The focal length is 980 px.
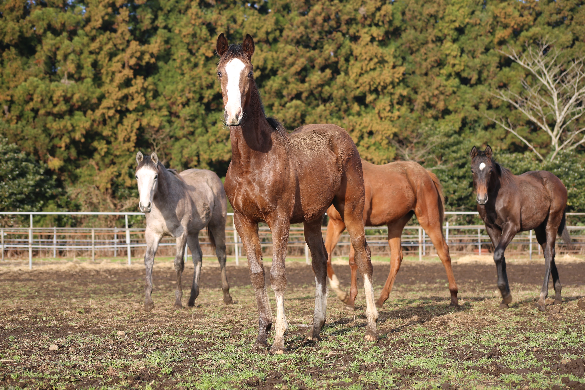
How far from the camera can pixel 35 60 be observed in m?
43.9

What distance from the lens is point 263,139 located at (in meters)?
9.45

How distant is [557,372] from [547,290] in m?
6.93

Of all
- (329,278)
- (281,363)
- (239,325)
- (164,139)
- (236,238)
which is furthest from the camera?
(164,139)

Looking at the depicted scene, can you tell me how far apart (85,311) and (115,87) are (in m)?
31.2

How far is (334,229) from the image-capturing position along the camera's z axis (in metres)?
16.7

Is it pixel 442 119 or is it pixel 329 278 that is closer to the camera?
pixel 329 278

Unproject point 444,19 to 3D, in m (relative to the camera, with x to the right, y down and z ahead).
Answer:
(7.84, -9.07, 50.69)

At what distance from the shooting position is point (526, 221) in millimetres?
15242

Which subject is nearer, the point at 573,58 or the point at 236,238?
the point at 236,238

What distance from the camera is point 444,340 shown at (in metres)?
9.94

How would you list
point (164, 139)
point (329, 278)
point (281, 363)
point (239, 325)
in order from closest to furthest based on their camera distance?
point (281, 363)
point (239, 325)
point (329, 278)
point (164, 139)

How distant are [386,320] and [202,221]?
19.1 ft

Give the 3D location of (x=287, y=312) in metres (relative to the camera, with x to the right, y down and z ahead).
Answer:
(-0.08, 1.67, 13.90)

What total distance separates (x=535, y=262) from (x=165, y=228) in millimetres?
19595

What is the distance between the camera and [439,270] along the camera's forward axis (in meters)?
28.9

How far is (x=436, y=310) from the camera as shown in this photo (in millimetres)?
14016

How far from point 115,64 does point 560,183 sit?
103 feet

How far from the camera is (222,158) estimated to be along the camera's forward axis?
45062 millimetres

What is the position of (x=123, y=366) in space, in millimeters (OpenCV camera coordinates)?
(-1412, 1433, 8211)

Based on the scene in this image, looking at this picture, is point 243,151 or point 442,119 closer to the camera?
point 243,151

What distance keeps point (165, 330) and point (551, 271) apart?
708cm

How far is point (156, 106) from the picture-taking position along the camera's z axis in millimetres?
46719
